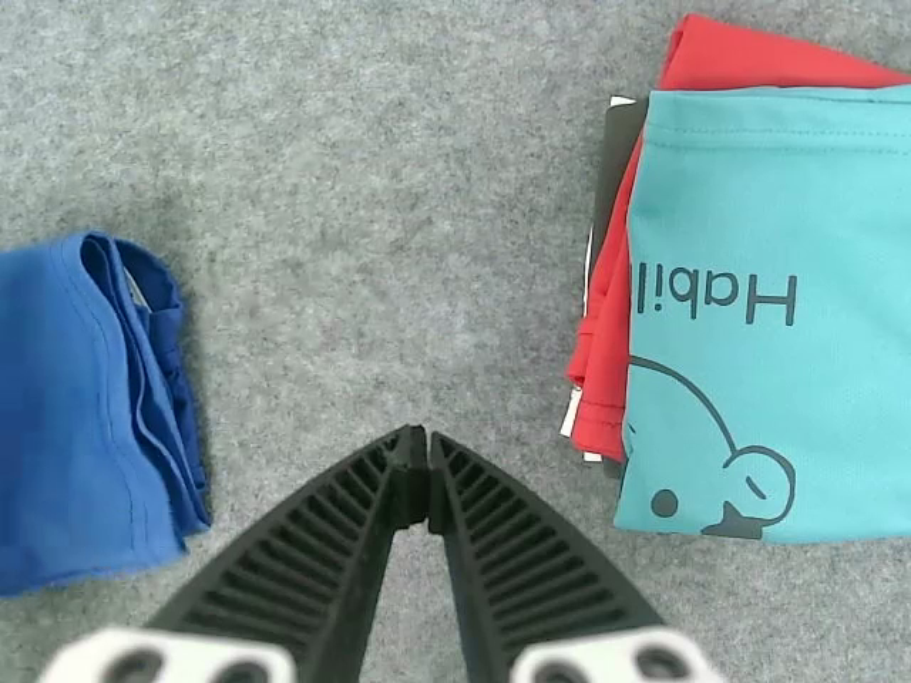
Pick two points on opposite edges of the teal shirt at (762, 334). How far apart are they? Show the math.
Physical size ≈ 16.0 cm
Opposite edges: (762, 88), (762, 538)
Apparent size = 538 - 88 = 450 px
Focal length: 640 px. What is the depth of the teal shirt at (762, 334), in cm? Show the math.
Distance = focal length * physical size / apparent size = 640 * 16.0 / 450 = 22.8 cm
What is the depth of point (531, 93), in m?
0.31
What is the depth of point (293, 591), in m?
0.09
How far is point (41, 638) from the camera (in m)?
0.30
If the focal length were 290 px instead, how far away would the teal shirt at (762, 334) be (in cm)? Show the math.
Distance = focal length * physical size / apparent size = 290 * 16.0 / 450 = 10.3 cm
